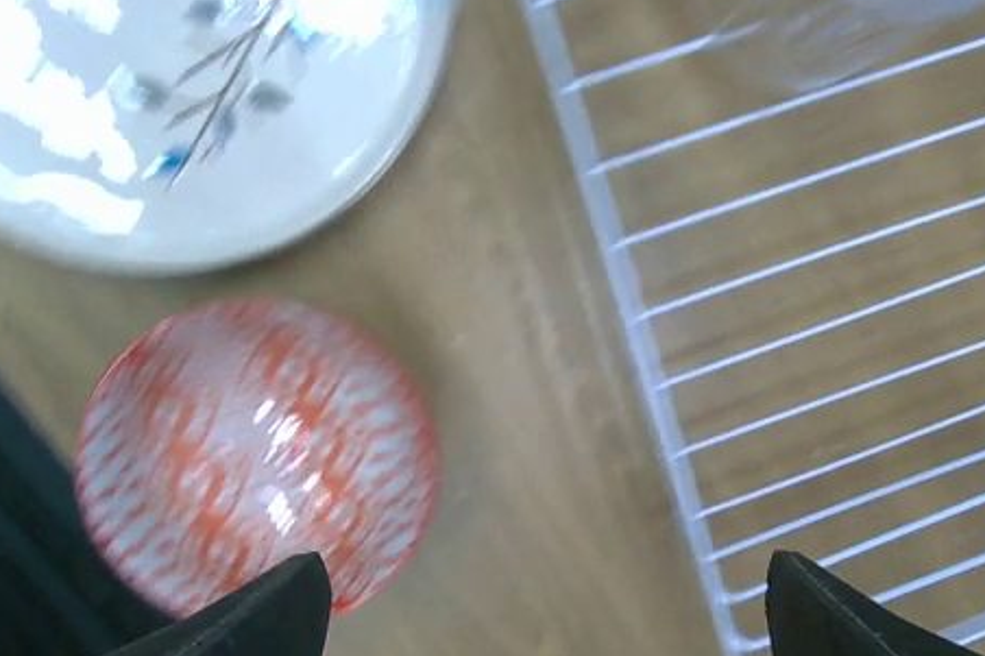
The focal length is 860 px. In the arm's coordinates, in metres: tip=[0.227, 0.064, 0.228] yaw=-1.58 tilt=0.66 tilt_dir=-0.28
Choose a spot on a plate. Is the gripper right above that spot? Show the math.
Plate: at (160, 103)
Spot straight below the gripper: (458, 386)
Gap right in the image ≈ -0.100 m
Gap up in the image ≈ 0.107 m
Image right, in the arm's axes = (cos(yaw), sin(yaw)) = (cos(-1.58), sin(-1.58)) = (-0.009, -1.000)
Image up, in the arm's axes = (-sin(yaw), cos(yaw)) = (1.000, -0.009)
Move = gap right × image right + gap up × image up = -0.100 × (-0.009, -1.000) + 0.107 × (1.000, -0.009) = (0.108, 0.099) m
Goal = tip + move = (0.227, 0.064) + (0.108, 0.099) = (0.335, 0.163) m
Length of the move = √(0.108² + 0.099²) = 0.147 m
Lined up (within 0.02 m)? 0.147 ≥ 0.02, so no
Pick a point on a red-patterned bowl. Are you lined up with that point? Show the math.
Red-patterned bowl: at (256, 436)
Spot straight below the gripper: (458, 386)
Gap right in the image ≈ -0.080 m
Gap up in the image ≈ -0.015 m
Image right, in the arm's axes = (cos(yaw), sin(yaw)) = (cos(-1.58), sin(-1.58)) = (-0.009, -1.000)
Image up, in the arm's axes = (-sin(yaw), cos(yaw)) = (1.000, -0.009)
Move = gap right × image right + gap up × image up = -0.080 × (-0.009, -1.000) + (-0.015) × (1.000, -0.009) = (-0.014, 0.080) m
Goal = tip + move = (0.227, 0.064) + (-0.014, 0.080) = (0.213, 0.144) m
Length of the move = √((-0.014)² + 0.080²) = 0.081 m
Lined up (within 0.02 m)? 0.081 ≥ 0.02, so no
